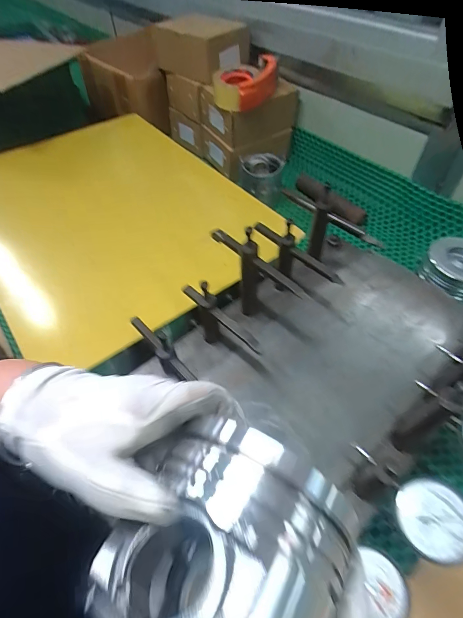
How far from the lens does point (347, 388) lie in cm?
38.5

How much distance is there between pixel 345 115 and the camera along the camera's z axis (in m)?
0.864

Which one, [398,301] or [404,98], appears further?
[404,98]

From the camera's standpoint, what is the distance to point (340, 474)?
1.089 feet

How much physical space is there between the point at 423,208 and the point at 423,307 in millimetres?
436

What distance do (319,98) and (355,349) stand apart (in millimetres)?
703

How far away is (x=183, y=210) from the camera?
1034 millimetres

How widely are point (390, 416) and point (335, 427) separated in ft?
0.190

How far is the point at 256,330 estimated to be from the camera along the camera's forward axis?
0.430 metres

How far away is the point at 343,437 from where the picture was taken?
13.97 inches

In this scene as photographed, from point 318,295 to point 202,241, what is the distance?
70.7cm

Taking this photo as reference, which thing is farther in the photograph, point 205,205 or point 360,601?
point 205,205

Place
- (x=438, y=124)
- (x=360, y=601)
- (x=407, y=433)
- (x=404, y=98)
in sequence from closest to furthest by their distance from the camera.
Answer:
(x=360, y=601) < (x=407, y=433) < (x=438, y=124) < (x=404, y=98)

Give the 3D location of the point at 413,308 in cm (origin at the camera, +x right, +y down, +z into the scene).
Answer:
(23.7, 0.0, 44.2)

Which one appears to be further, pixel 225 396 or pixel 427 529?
pixel 427 529

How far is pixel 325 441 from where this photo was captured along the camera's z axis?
1.169 ft

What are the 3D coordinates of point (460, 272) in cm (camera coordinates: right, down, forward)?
(40.6, -6.4, 60.1)

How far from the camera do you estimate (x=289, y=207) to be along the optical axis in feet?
2.723

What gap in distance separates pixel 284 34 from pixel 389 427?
103.1cm

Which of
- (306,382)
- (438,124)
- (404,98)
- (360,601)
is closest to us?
(360,601)

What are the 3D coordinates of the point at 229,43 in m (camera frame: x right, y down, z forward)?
(-0.005, -0.644, 0.821)

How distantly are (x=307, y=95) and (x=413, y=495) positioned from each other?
2.852 feet

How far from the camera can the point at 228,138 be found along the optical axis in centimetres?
83.6
